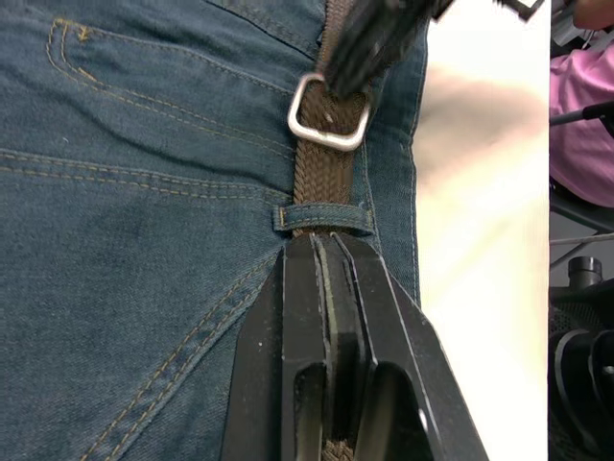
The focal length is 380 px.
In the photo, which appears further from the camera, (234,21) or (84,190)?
(234,21)

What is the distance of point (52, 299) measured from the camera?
0.13 metres

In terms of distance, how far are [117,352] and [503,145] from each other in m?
0.30

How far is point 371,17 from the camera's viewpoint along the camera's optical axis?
6.52 inches

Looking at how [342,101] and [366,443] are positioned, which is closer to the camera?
[366,443]

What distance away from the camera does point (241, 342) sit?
0.201 feet

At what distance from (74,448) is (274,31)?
225 mm

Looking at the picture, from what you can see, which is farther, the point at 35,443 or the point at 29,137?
the point at 29,137

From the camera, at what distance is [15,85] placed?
0.16m

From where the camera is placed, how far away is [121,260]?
0.14 meters

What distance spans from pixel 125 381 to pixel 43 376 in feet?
0.08

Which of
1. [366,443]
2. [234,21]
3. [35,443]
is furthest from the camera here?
[234,21]

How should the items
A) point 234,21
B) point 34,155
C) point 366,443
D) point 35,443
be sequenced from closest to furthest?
1. point 366,443
2. point 35,443
3. point 34,155
4. point 234,21

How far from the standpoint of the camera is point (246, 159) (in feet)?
0.60

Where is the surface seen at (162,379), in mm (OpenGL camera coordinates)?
(-49, -51, -128)

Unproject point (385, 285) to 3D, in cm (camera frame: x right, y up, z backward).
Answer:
(1.4, -1.0, -6.8)

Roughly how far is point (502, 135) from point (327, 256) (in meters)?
0.29

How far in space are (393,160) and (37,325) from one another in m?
0.19

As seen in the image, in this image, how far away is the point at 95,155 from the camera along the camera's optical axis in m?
0.16

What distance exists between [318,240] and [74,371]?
98 millimetres

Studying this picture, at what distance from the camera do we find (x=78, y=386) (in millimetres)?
120

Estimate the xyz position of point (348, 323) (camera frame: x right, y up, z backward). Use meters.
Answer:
(0.007, -0.015, -0.062)

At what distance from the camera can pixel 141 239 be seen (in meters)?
0.15
